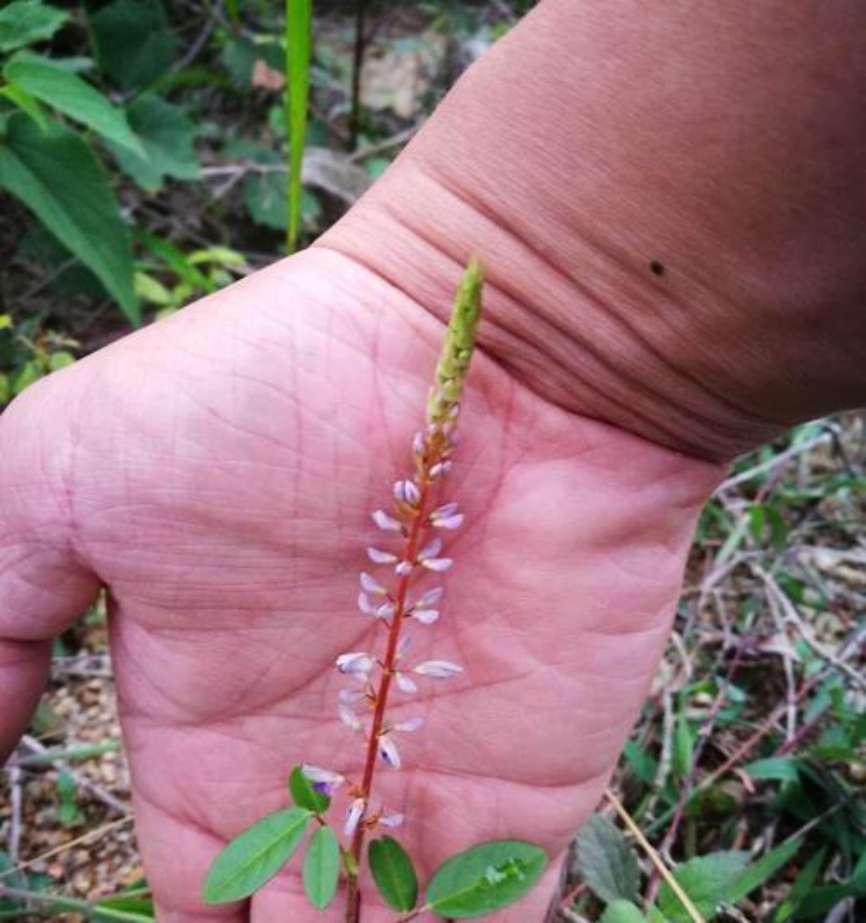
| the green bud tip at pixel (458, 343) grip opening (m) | 0.004 |
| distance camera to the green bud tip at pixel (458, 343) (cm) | 25.0 |
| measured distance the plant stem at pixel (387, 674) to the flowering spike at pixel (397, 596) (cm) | 1.3 |
